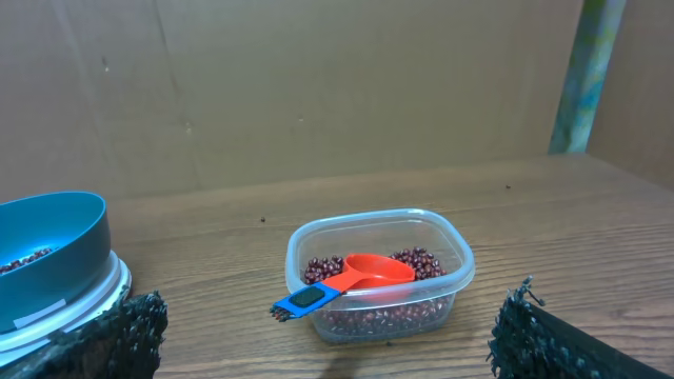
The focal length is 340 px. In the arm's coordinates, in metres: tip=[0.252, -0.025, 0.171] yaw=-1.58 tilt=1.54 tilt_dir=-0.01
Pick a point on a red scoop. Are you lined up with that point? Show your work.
Red scoop: at (369, 264)
Spot straight below the gripper: below the picture
Error right in the picture ≈ 0.024 m
Error up in the picture ≈ 0.199 m
Picture right, in the arm's axes = (cos(yaw), sin(yaw)) = (cos(-1.58), sin(-1.58)) = (-0.009, -1.000)
Picture up, in the arm's axes = (-sin(yaw), cos(yaw)) = (1.000, -0.009)
Move = error right × picture right + error up × picture up = 0.024 × (-0.009, -1.000) + 0.199 × (1.000, -0.009) = (0.199, -0.026) m
Goal = tip + move = (0.252, -0.025) + (0.199, -0.026) = (0.451, -0.051) m
Length of the move = √(0.199² + (-0.026)²) = 0.201 m
Lined up (within 0.02 m)? 0.201 ≥ 0.02, so no
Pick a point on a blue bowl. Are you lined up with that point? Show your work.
Blue bowl: at (57, 221)
Spot straight below the gripper: below the picture
Error right in the picture ≈ -0.329 m
Error up in the picture ≈ 0.262 m
Picture right, in the arm's axes = (cos(yaw), sin(yaw)) = (cos(-1.58), sin(-1.58)) = (-0.009, -1.000)
Picture up, in the arm's axes = (-sin(yaw), cos(yaw)) = (1.000, -0.009)
Move = error right × picture right + error up × picture up = -0.329 × (-0.009, -1.000) + 0.262 × (1.000, -0.009) = (0.265, 0.327) m
Goal = tip + move = (0.252, -0.025) + (0.265, 0.327) = (0.517, 0.302) m
Length of the move = √(0.265² + 0.327²) = 0.421 m
Lined up (within 0.02 m)? 0.421 ≥ 0.02, so no
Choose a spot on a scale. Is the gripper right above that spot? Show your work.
Scale: at (22, 341)
Spot straight below the gripper: below the picture
Error right in the picture ≈ -0.276 m
Error up in the picture ≈ 0.129 m
Picture right, in the arm's axes = (cos(yaw), sin(yaw)) = (cos(-1.58), sin(-1.58)) = (-0.009, -1.000)
Picture up, in the arm's axes = (-sin(yaw), cos(yaw)) = (1.000, -0.009)
Move = error right × picture right + error up × picture up = -0.276 × (-0.009, -1.000) + 0.129 × (1.000, -0.009) = (0.131, 0.275) m
Goal = tip + move = (0.252, -0.025) + (0.131, 0.275) = (0.383, 0.250) m
Length of the move = √(0.131² + 0.275²) = 0.305 m
Lined up (within 0.02 m)? 0.305 ≥ 0.02, so no
